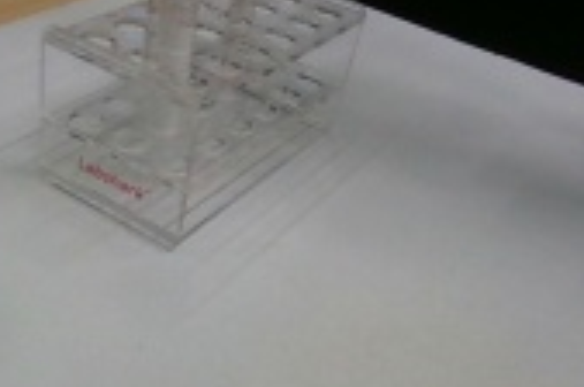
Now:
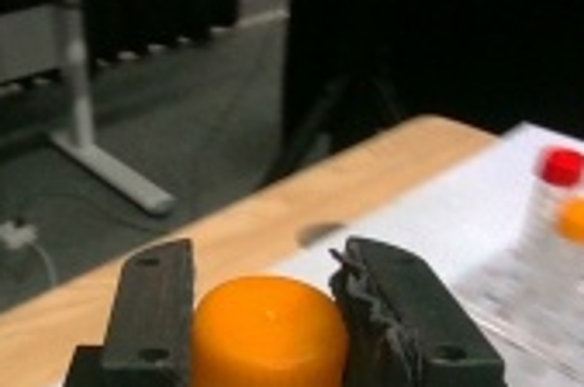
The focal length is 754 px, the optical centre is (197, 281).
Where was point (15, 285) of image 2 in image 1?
out of view
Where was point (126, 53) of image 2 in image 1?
out of view
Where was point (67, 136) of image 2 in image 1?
out of view
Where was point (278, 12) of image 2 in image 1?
out of view
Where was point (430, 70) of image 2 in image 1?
out of view
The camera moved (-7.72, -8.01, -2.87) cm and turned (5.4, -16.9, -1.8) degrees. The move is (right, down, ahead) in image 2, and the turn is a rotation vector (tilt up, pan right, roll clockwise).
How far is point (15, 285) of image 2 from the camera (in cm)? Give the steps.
In image 1: out of view, so can't triangulate
Depth by eye ~ 153.0 cm
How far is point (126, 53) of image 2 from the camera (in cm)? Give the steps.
In image 1: out of view, so can't triangulate
Depth by eye ~ 249.7 cm
